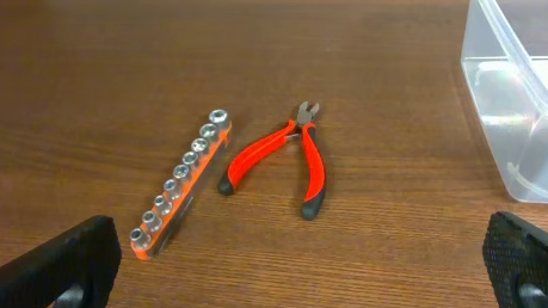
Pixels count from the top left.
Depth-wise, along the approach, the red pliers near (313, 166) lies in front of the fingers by 16cm.
